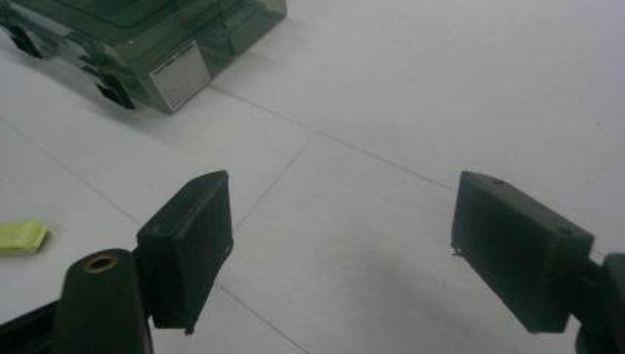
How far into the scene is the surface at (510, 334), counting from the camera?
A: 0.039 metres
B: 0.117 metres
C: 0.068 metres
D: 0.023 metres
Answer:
B
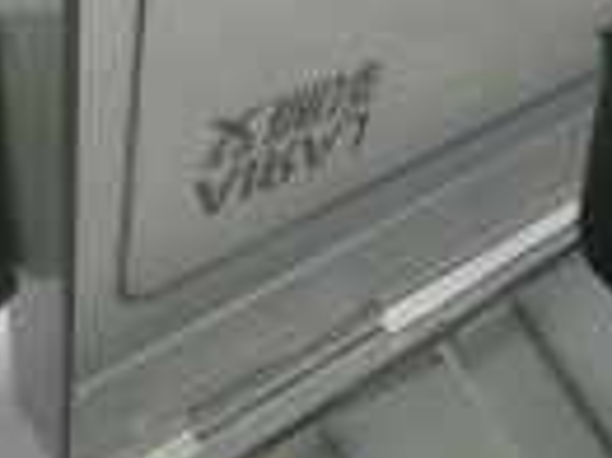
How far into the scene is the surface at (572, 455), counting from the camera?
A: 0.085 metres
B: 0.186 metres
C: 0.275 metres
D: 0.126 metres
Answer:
B
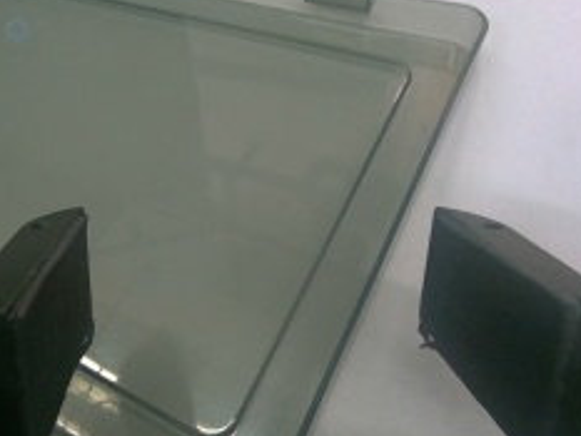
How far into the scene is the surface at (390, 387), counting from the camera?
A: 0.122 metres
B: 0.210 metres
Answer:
A
